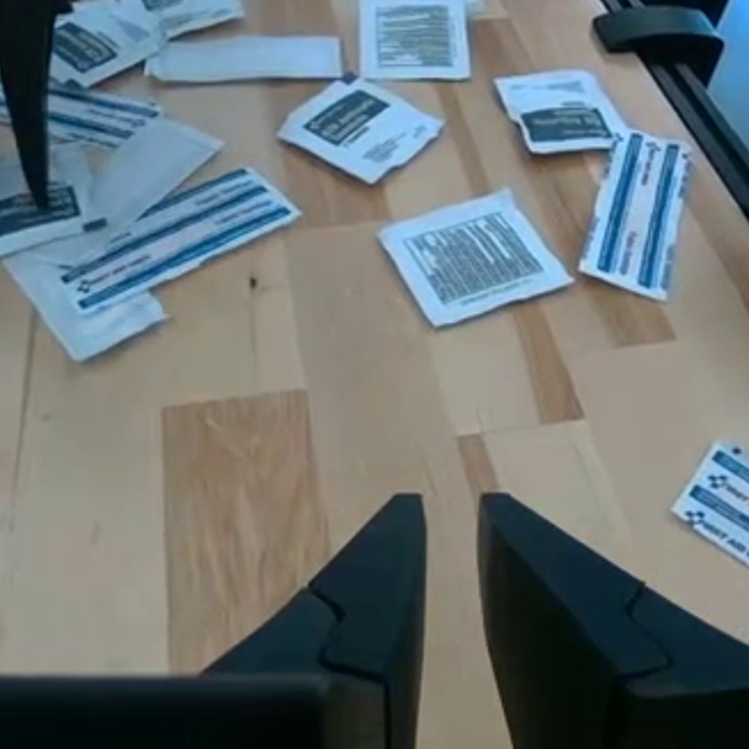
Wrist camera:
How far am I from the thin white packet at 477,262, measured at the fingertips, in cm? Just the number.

18.1

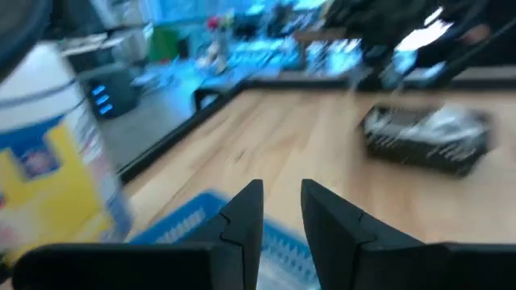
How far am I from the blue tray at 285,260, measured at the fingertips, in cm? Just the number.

13.6

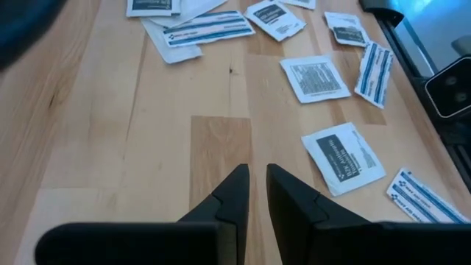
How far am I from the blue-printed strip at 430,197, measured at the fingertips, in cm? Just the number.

16.8

